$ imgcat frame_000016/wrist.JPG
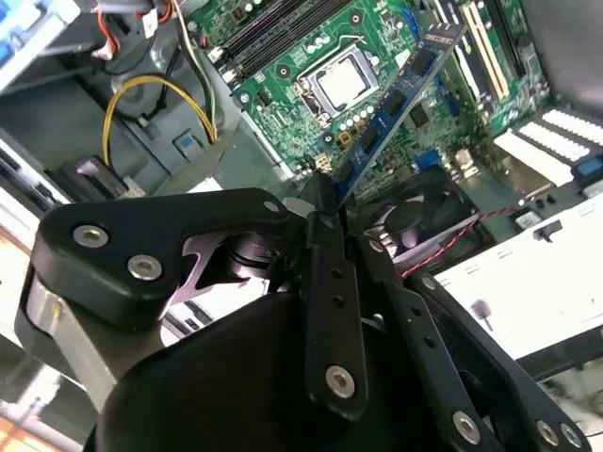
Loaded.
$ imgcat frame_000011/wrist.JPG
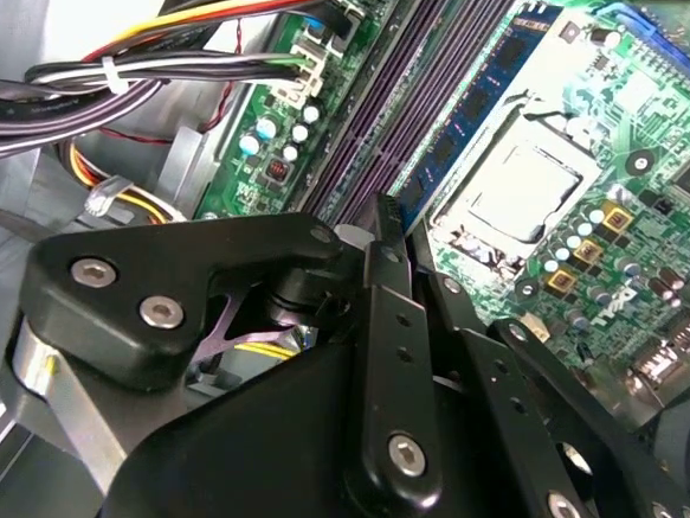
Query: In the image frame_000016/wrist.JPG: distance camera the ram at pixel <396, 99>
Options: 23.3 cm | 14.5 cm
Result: 14.5 cm
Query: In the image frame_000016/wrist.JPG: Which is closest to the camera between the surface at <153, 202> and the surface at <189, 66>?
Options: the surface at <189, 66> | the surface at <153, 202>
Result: the surface at <153, 202>
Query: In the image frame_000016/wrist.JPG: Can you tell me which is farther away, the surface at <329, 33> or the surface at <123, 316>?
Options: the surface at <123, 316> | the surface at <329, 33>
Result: the surface at <329, 33>
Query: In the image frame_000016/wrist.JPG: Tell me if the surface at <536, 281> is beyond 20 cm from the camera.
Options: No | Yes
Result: Yes
